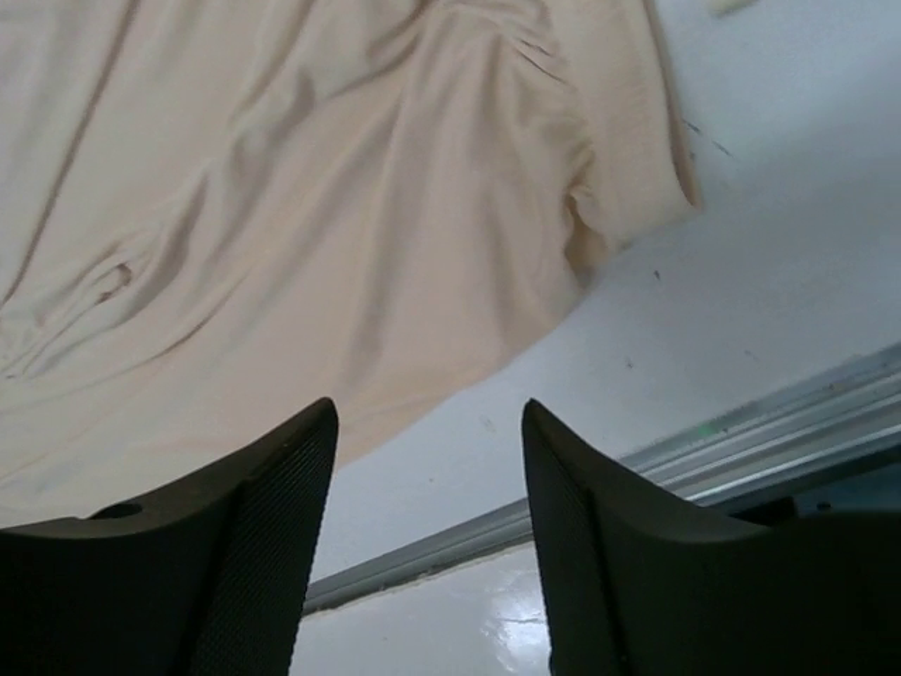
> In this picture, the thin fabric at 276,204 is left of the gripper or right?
Confirmed: left.
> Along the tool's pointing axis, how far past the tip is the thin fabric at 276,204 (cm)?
Something like 16.1 cm.
